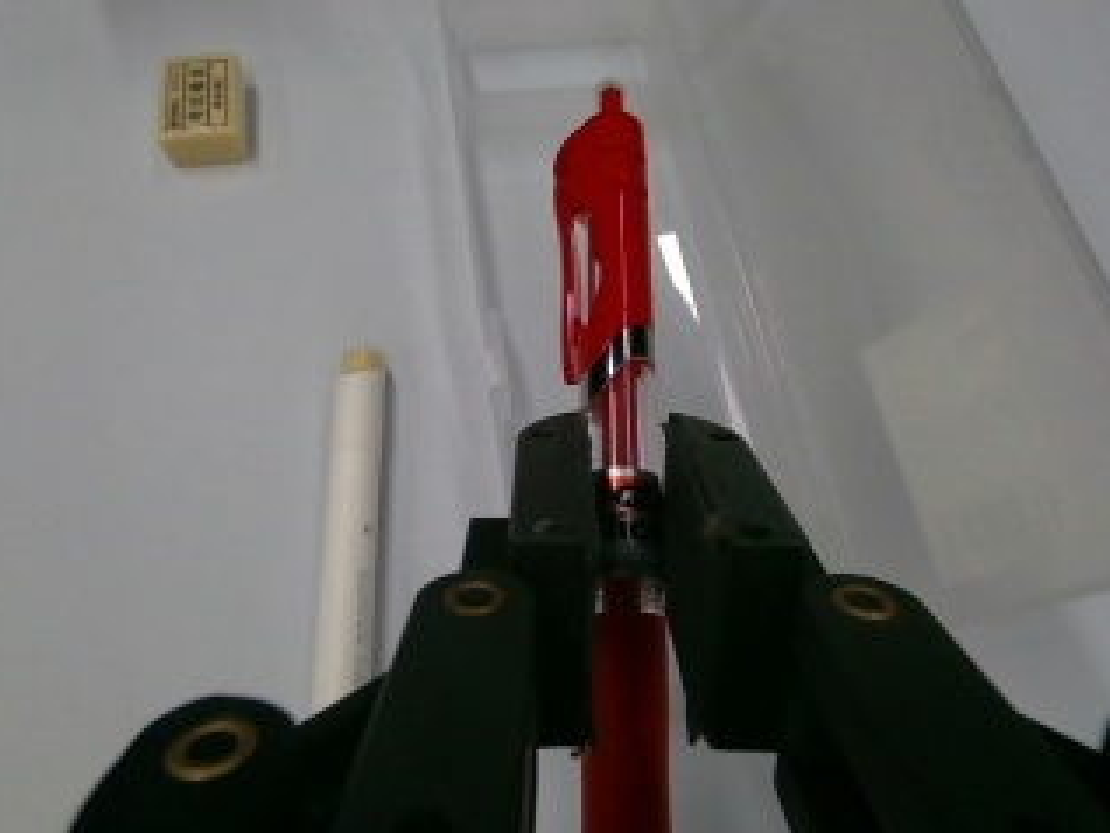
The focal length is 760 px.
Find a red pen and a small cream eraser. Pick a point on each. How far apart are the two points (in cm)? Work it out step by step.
Red pen: at (604, 159), depth ≈ 10.8 cm
Small cream eraser: at (201, 120), depth ≈ 22.3 cm
Offset across the image ≈ 12.1 cm
Depth offset = 22.3 − 10.8 = 11.5 cm
Distance = √(offset across the image² + depth offset²) = √(12.1² + 11.5²) = 16.7 cm
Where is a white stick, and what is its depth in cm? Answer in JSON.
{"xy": [351, 519], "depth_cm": 18.1}
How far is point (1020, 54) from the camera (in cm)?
27.2
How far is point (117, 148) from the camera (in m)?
0.233
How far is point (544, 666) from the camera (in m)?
0.072
